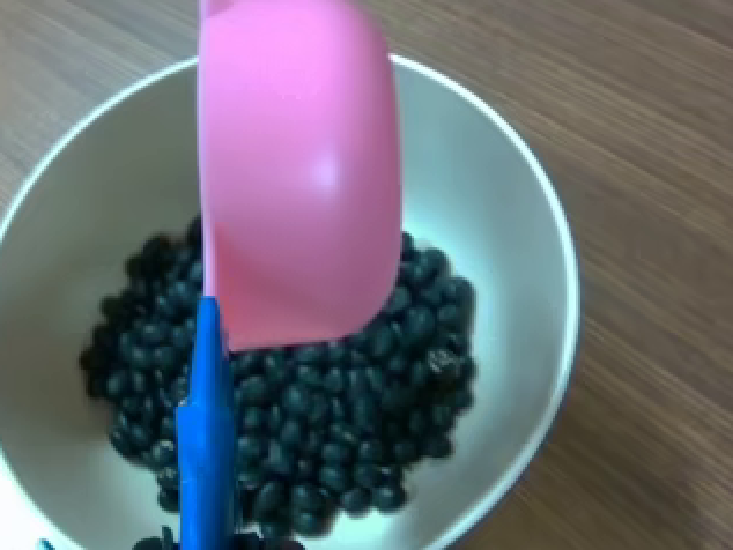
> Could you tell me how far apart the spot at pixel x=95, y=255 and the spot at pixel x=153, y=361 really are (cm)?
approx. 4.3 centimetres
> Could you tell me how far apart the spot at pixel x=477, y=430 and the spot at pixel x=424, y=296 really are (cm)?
approx. 4.7 centimetres
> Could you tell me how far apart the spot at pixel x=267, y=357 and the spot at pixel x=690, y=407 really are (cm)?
approx. 15.0 centimetres
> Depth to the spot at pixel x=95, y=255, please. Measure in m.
approx. 0.251 metres
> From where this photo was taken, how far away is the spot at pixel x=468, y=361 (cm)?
approx. 24.7 centimetres
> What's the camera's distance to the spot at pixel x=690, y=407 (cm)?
approx. 28.2 centimetres
